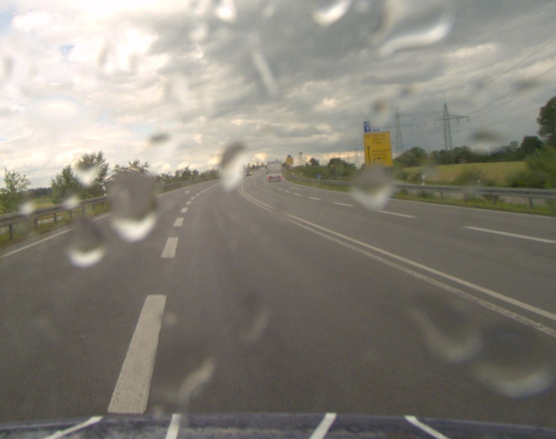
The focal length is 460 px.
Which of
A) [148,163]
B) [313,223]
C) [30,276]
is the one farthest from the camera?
[148,163]

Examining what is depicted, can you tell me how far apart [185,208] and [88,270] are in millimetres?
16293

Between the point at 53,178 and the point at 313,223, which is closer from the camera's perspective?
the point at 313,223

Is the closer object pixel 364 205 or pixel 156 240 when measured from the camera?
pixel 156 240

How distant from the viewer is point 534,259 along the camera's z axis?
9579 mm

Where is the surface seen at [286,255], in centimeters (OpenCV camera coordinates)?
(6, 75, 977)

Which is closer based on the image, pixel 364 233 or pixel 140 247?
pixel 140 247

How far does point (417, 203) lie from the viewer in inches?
968

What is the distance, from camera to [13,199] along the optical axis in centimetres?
2635

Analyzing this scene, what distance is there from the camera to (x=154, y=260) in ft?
29.8

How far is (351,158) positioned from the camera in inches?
1507

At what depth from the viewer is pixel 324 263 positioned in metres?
8.95

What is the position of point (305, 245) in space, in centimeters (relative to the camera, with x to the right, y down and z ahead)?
(52, 60, 1120)

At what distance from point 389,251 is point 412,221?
20.1ft

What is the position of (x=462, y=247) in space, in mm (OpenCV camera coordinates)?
(3726, 557, 10905)

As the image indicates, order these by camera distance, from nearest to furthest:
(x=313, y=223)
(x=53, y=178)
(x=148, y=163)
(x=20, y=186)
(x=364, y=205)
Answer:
(x=313, y=223) < (x=364, y=205) < (x=20, y=186) < (x=53, y=178) < (x=148, y=163)

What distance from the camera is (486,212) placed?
1962cm

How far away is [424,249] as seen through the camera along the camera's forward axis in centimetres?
1067

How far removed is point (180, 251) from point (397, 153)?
3023 cm

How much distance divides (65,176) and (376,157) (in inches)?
1021

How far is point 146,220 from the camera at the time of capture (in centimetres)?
1726

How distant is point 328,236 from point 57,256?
22.7 feet

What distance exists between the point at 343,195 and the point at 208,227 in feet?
65.0
